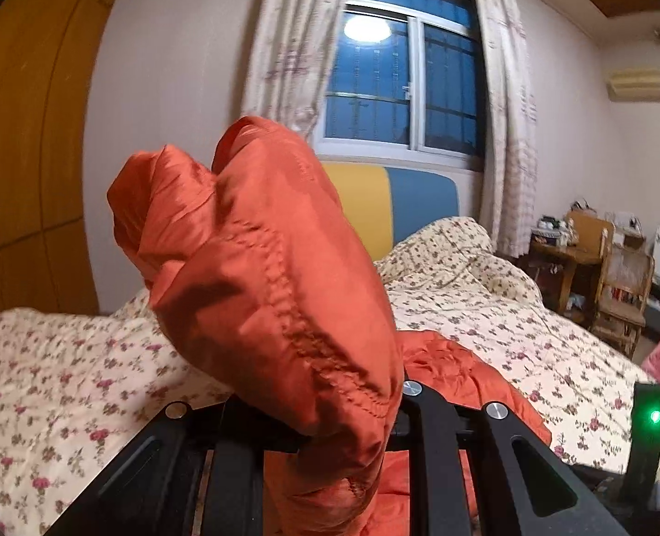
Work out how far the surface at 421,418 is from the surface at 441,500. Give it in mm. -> Somewhere around 28 mm.
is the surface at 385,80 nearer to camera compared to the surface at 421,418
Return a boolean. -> false
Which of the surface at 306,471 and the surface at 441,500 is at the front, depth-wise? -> Pretty sure it's the surface at 441,500.
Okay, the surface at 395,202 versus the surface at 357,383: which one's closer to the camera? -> The surface at 357,383 is the nearer one.
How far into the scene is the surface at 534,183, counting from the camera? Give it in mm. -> About 1331 mm from the camera.
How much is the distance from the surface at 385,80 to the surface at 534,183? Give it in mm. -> I get 1112 mm.
